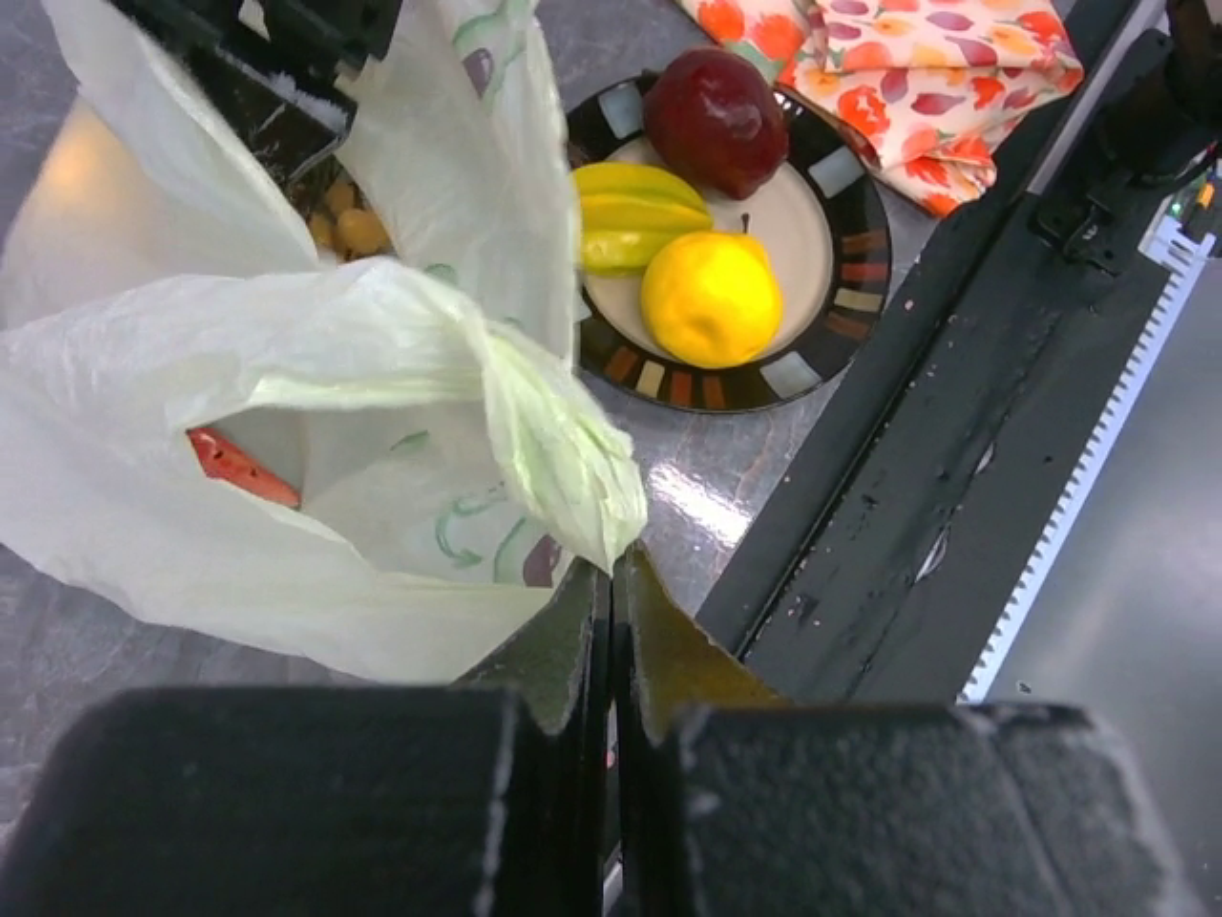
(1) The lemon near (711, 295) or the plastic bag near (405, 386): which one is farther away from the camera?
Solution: the lemon
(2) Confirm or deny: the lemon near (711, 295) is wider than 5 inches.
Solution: no
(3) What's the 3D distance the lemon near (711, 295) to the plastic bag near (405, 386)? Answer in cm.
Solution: 25.2 centimetres
